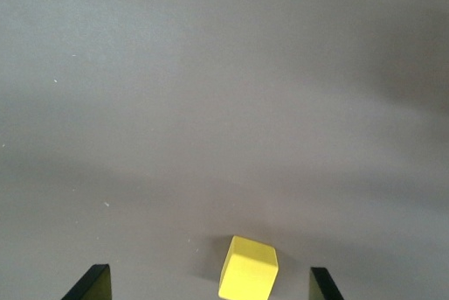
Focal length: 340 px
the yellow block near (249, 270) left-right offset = Right 2.6 centimeters.
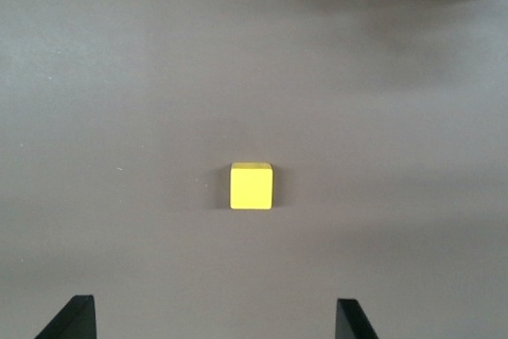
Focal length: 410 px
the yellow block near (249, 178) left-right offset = Right 1.8 centimeters.
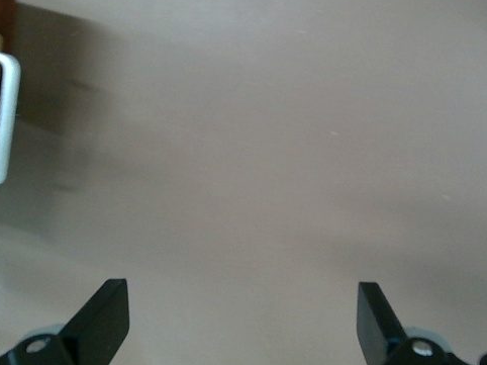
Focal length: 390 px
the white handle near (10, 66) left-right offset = Left 28.6 centimeters.
